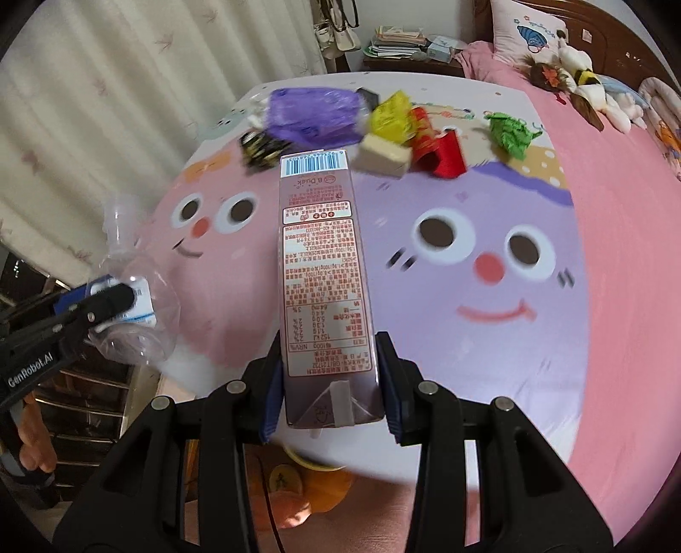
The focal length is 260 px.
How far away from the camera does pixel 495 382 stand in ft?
0.56

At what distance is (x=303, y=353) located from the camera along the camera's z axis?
9.5 cm

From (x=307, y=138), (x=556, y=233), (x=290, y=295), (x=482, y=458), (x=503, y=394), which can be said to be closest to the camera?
(x=482, y=458)

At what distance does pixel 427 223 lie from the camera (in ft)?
0.82

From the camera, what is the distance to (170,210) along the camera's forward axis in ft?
1.21

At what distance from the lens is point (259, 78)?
2.048ft

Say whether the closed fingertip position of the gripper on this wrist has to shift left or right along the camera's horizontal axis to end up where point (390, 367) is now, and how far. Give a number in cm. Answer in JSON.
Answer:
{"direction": "right", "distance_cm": 1.9}

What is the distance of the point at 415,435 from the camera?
63mm

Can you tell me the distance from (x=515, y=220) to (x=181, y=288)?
0.40 meters

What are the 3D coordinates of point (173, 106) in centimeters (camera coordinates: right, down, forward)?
(-34.2, -34.5, 40.7)

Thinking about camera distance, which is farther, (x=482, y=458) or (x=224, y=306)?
(x=224, y=306)

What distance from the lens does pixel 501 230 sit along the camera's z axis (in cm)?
22.7

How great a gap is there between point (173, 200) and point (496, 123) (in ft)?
1.69

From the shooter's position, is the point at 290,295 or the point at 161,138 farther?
the point at 161,138

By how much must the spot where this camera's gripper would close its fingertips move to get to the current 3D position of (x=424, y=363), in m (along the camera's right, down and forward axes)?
(0.073, 0.041, 0.064)

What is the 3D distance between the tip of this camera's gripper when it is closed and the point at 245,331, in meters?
0.14

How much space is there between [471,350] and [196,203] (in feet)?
1.31

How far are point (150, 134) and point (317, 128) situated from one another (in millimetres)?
392

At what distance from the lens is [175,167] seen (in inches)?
19.56

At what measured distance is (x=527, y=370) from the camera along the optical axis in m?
0.17

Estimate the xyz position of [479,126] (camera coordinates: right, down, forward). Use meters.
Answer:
(0.216, -0.209, 0.303)

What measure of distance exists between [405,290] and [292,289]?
14.5cm

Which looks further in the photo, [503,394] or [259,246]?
[259,246]

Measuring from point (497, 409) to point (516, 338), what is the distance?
0.530 feet

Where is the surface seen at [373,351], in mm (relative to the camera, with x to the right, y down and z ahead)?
(15, 31, 94)

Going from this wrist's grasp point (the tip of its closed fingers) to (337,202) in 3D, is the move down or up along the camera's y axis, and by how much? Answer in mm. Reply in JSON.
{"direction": "up", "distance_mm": 67}

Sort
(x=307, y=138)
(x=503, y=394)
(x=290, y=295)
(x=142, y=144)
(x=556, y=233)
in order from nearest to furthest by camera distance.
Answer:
1. (x=290, y=295)
2. (x=503, y=394)
3. (x=556, y=233)
4. (x=307, y=138)
5. (x=142, y=144)
